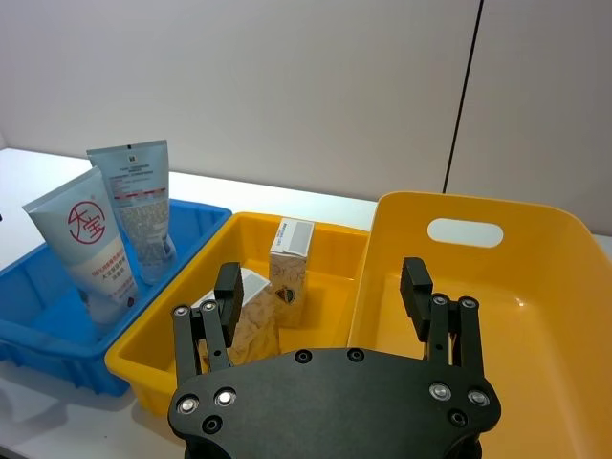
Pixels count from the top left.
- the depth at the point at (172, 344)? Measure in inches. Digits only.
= 14.1
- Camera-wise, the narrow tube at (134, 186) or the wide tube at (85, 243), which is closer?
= wide tube
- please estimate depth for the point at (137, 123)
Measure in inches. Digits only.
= 27.2
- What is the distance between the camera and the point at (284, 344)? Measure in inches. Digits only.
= 14.9
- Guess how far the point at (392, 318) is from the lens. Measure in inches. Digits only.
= 16.3
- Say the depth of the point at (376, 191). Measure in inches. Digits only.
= 24.3
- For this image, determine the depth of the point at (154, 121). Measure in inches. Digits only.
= 26.8
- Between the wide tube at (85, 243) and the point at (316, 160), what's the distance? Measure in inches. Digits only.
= 15.1
